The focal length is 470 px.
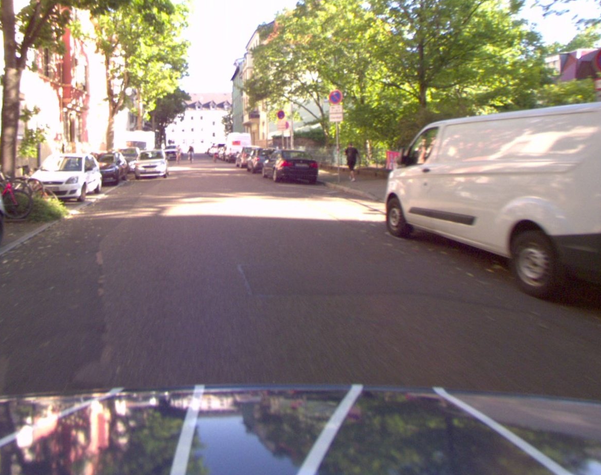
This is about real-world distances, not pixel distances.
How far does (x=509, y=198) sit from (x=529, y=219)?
0.40 metres

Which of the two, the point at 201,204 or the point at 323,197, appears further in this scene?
the point at 323,197

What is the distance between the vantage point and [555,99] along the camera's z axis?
47.3 feet

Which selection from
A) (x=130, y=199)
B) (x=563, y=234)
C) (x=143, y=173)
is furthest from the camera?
(x=143, y=173)

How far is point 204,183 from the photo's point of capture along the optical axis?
19.7 m

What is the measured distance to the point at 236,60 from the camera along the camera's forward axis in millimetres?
73998

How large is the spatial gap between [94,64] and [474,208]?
31777 millimetres

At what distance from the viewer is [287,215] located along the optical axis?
1127 cm

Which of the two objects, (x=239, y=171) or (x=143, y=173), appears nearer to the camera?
(x=143, y=173)

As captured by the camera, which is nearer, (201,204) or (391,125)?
(201,204)

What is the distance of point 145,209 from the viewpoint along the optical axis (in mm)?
12108

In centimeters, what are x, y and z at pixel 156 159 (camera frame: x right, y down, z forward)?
(-742, -386, 2248)

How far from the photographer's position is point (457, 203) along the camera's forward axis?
6704 mm

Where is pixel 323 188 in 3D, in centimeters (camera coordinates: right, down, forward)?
(68, -192, 1862)

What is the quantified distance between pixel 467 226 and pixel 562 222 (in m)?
1.48

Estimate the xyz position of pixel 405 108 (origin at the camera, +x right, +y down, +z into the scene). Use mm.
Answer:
(4356, -5687, 21232)

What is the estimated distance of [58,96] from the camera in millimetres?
21771

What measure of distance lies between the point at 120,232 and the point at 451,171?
6052mm

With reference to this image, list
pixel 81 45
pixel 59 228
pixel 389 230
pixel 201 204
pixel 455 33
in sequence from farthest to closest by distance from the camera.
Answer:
pixel 81 45, pixel 455 33, pixel 201 204, pixel 59 228, pixel 389 230

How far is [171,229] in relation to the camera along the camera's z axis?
30.4 ft

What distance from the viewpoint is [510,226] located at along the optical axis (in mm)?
5724

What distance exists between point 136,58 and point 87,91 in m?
5.69

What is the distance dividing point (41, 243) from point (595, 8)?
13335 millimetres
